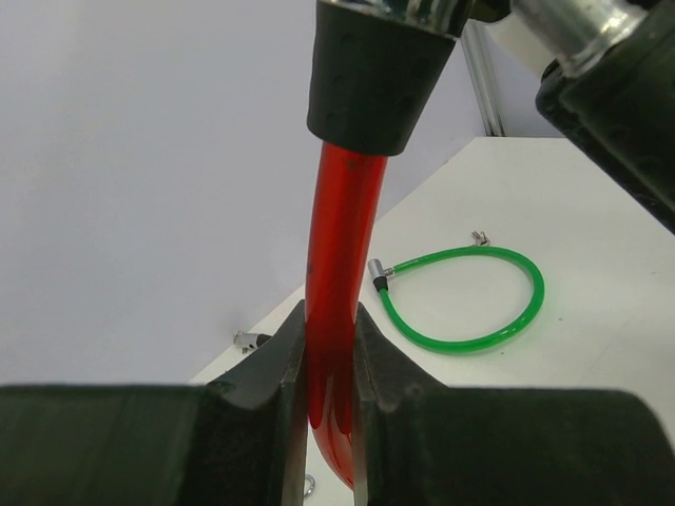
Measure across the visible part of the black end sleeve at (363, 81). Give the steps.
Real size ≈ 2.2 cm
Edge pixels: (312, 63), (426, 103)
Size in the image = √((426 - 312)² + (103 - 63)²) = 121 px
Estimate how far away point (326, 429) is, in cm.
11.7
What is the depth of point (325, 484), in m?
0.425
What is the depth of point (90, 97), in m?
0.496
